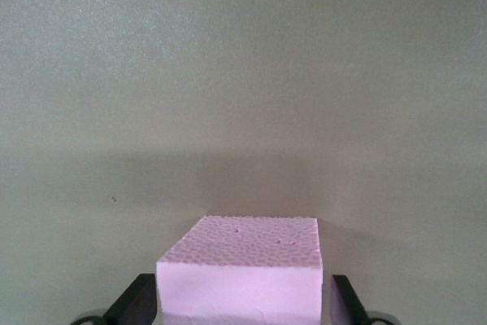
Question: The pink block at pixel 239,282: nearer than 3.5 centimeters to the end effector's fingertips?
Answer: No

